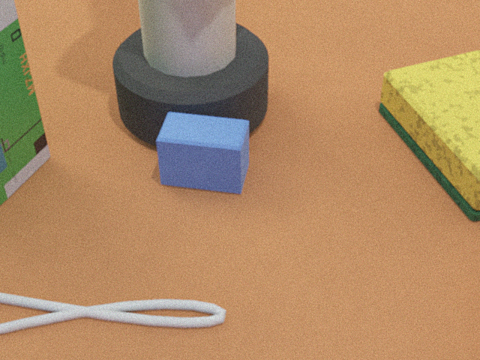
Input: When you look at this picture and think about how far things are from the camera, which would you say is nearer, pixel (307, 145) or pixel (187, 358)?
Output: pixel (187, 358)
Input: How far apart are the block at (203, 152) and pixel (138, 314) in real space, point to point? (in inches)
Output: 3.0
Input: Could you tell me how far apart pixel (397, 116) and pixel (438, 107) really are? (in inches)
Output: 1.0
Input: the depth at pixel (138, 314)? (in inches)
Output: 11.1
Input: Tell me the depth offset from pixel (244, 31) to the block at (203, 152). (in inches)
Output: -2.0
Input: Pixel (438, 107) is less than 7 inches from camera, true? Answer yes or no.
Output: no
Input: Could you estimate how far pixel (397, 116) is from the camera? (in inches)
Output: 14.2
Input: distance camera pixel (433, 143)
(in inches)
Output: 13.1
